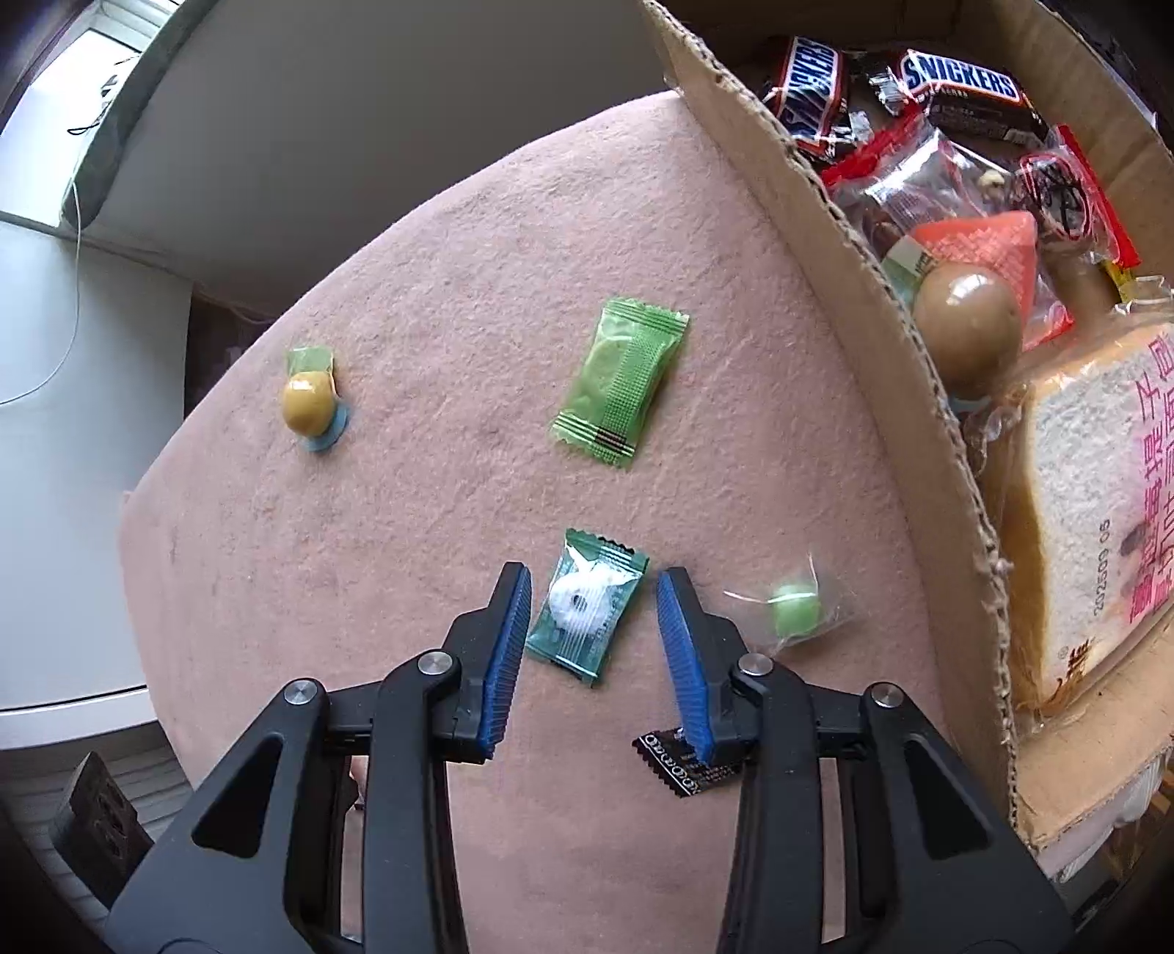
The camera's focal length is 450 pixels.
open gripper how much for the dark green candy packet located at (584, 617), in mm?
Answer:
It's about 23 mm across.
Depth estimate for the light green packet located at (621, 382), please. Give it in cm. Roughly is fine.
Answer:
About 13 cm from the camera.
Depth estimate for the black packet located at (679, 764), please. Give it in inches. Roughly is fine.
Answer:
It's roughly 5 in from the lens.
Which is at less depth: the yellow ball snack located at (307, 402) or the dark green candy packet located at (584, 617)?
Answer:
The closer one is the dark green candy packet.
